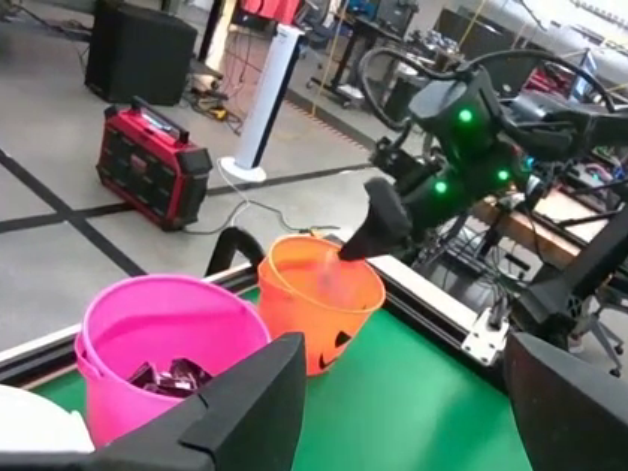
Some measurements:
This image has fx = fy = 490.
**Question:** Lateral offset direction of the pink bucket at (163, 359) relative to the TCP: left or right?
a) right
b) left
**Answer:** b)

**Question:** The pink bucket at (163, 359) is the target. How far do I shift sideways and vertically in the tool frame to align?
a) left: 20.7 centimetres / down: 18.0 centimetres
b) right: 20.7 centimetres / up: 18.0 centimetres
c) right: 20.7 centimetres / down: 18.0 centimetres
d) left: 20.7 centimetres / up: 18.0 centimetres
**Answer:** a)

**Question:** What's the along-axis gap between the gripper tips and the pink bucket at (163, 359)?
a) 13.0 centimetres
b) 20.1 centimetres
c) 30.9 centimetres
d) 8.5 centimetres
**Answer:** c)

